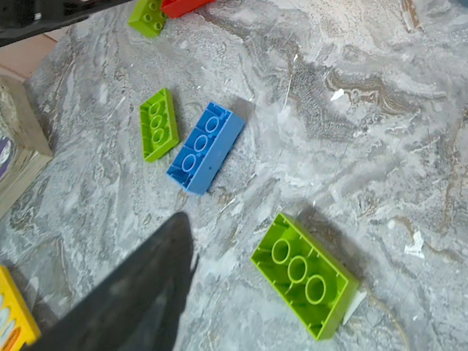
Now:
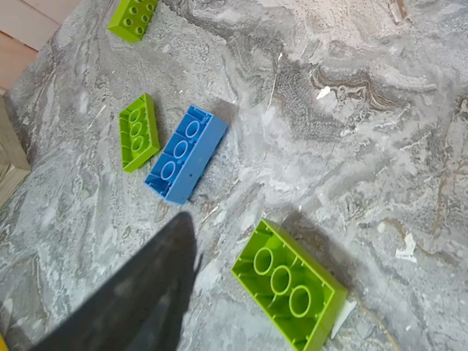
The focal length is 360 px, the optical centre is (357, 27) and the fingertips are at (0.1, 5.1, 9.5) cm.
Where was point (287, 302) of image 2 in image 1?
[303, 290]
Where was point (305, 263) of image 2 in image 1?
[320, 255]
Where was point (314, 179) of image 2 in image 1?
[328, 176]
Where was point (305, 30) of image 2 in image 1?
[320, 34]
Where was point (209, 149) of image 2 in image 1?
[228, 143]
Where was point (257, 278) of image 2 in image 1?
[274, 267]
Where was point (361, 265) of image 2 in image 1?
[372, 259]
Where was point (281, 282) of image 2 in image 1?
[298, 271]
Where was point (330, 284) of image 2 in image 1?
[344, 274]
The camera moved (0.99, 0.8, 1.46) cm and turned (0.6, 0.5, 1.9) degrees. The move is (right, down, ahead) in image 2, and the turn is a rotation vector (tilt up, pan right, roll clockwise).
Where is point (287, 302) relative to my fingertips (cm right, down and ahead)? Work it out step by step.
Same point in image 1: (303, 290)
Lens distortion: small
Without the rotation = (303, 290) rotated by (-0.6, -0.5, -1.9) degrees = (308, 298)
Shift in x = 308 - 287 = 21 px
Pixels from centre = 308 - 357 = -49 px
Depth = (focal length * move right - pixels from centre * move ahead) / shift = (360 * 0.99 - (-49) * 1.46) / 21 = (356.4 - (-71.54)) / 21 = 427.94 / 21 = 20.4 cm
Right of the camera ≈ -4.0 cm
Down from the camera ≈ 14.6 cm
From the fingertips = (right, down, depth) - fingertips = (-4.0, 14.6, 20.4) - (0.1, 5.1, 9.5) = (-4.1, 9.5, 10.9) cm
If I closed now, would that point be between the fingertips? no
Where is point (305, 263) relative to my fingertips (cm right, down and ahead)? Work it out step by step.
Same point in image 1: (320, 255)
Lens distortion: small
Without the rotation = (320, 255) rotated by (-0.6, -0.5, -1.9) degrees = (324, 262)
Shift in x = 324 - 305 = 19 px
Pixels from centre = 324 - 357 = -33 px
Depth = (focal length * move right - pixels from centre * move ahead) / shift = (360 * 0.99 - (-33) * 1.46) / 19 = (356.4 - (-48.18)) / 19 = 404.58 / 19 = 21.3 cm
Right of the camera ≈ -3.1 cm
Down from the camera ≈ 13.1 cm
From the fingertips = (right, down, depth) - fingertips = (-3.1, 13.1, 21.3) - (0.1, 5.1, 9.5) = (-3.2, 8.0, 11.8) cm
If I closed now, would that point be between the fingertips? no
